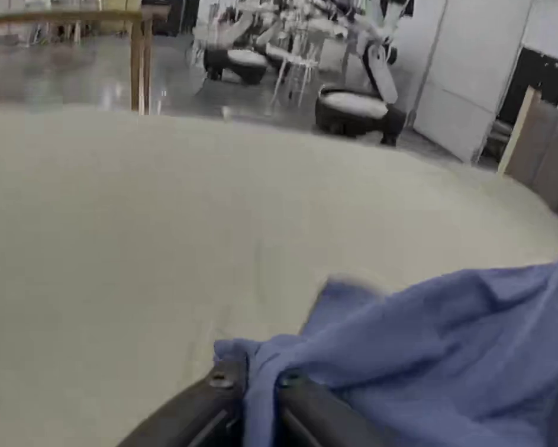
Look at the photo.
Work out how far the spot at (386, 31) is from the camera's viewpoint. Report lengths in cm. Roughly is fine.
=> 206 centimeters.
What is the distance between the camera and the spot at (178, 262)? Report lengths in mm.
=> 423 millimeters.
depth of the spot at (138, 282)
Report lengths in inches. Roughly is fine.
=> 15 inches.
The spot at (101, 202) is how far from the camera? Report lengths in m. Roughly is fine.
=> 0.49 meters.
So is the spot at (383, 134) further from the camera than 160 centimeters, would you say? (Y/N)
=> Y.
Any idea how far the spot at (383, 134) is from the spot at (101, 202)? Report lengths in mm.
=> 2355 millimeters.
